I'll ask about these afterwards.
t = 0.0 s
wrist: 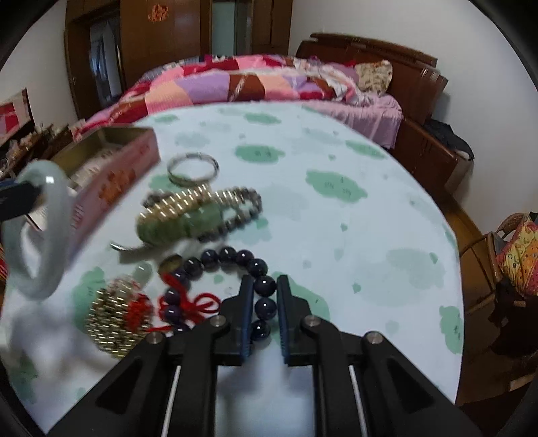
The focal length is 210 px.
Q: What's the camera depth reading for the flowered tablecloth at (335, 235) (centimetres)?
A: 17
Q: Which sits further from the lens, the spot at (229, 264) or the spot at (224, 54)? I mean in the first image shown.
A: spot at (224, 54)
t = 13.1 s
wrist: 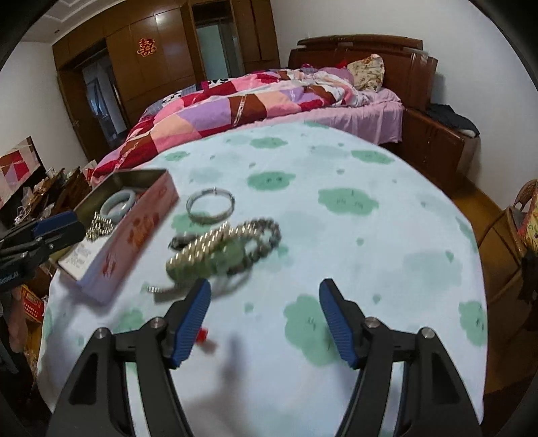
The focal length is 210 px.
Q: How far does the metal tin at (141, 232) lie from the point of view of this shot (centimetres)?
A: 22
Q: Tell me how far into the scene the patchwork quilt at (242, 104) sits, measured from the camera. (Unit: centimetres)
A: 87
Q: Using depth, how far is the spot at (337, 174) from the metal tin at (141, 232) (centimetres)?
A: 26
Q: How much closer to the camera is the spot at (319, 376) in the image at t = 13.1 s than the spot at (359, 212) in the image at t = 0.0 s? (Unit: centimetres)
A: 8
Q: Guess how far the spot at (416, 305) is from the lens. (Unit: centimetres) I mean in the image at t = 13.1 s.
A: 12
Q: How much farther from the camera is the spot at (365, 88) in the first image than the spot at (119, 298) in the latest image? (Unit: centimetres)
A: 95
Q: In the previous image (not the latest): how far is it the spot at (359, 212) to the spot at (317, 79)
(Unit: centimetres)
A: 124
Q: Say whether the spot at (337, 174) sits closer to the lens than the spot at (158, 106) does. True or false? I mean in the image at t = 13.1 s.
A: True
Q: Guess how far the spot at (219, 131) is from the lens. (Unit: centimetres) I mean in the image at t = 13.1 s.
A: 86
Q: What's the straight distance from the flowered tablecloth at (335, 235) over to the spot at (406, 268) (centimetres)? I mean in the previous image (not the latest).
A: 7
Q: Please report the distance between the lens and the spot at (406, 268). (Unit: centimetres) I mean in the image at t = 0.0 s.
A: 14
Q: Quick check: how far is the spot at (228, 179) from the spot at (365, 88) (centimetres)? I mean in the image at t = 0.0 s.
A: 155
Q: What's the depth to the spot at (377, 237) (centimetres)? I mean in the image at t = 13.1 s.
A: 18
